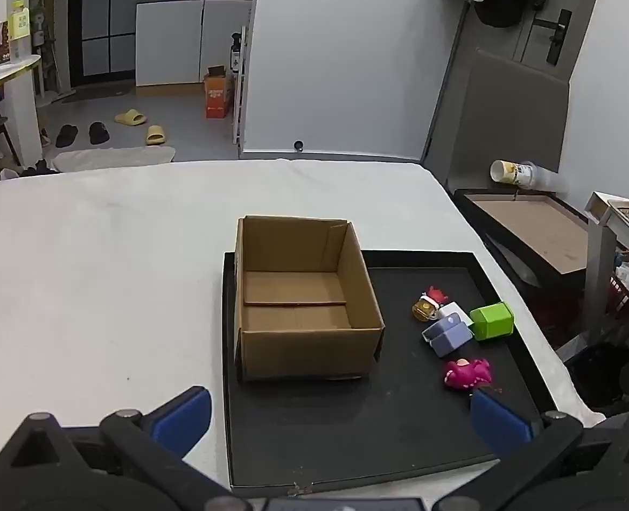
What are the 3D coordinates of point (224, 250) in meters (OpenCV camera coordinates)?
(-0.136, -0.010, 0.603)

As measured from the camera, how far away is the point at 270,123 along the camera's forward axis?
1688mm

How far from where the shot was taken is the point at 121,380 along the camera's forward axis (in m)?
0.400

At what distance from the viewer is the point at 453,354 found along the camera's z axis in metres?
0.492

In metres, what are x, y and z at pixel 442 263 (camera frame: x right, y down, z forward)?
(0.203, 0.011, 0.619)

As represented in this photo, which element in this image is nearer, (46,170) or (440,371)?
(440,371)

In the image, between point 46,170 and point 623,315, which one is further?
point 46,170

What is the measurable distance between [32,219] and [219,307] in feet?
1.478

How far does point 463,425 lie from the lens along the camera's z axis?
1.337ft

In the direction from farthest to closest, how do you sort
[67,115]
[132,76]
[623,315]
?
[132,76] → [67,115] → [623,315]

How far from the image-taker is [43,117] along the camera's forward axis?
2.118 meters

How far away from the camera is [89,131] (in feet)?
6.098

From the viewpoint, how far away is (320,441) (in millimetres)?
379

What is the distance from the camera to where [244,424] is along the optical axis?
0.384 meters

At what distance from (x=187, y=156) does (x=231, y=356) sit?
1537 mm

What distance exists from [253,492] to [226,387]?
0.115 m

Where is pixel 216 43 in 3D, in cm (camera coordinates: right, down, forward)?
(-66.1, -140.8, 234.6)

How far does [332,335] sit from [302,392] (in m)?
0.092

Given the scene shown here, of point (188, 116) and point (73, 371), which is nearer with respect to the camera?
point (73, 371)

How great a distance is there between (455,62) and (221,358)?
1.665 metres

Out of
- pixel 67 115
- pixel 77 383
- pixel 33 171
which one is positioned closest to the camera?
pixel 77 383

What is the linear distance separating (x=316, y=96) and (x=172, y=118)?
3.180ft

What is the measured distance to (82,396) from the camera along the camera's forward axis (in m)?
0.375
